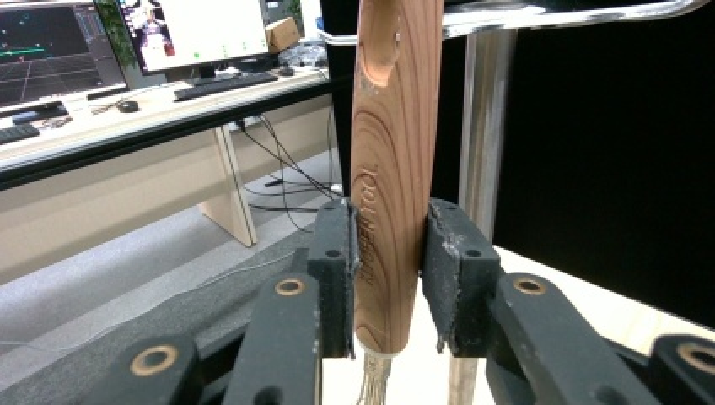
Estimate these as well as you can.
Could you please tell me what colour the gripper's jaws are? The gripper's jaws are dark grey, nearly black.
Depth reading at the point at (381, 367)? No need to be exact. 12 cm
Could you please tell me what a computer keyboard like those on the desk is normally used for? Typing on a computer.
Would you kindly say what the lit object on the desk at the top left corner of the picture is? A computer monitor.
Order the point at (392, 237) and the point at (191, 125) by distance to the camera: which is closest? The point at (392, 237)
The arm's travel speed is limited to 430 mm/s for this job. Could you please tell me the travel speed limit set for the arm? 430 mm/s.
depth check: the point at (36, 318) vs the spot at (483, 127), which is farther The point at (36, 318)
Of the point at (258, 253) and the point at (424, 206), which is a longer way from the camera? The point at (258, 253)
